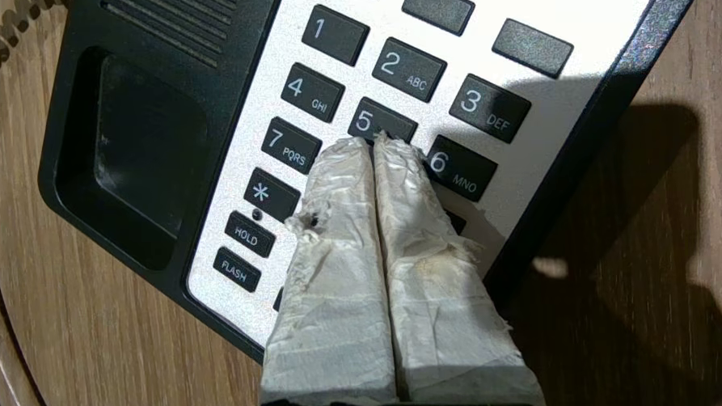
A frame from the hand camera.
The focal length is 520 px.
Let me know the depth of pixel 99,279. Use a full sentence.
From the viewpoint of this photo, pixel 99,279 is 7.8 in away.
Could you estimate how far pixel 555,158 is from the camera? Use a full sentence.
The depth of pixel 555,158 is 4.2 in.
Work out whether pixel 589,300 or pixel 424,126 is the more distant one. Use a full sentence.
Ranking pixel 589,300 and pixel 424,126 by depth, the farther comes out as pixel 589,300.
